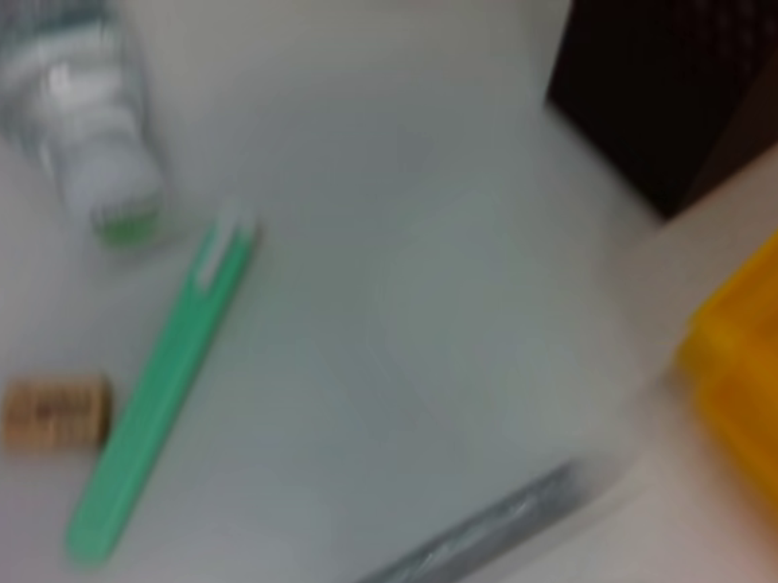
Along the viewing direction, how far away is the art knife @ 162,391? 28.0cm
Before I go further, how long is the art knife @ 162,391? 13.4cm
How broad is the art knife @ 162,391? 1.7cm
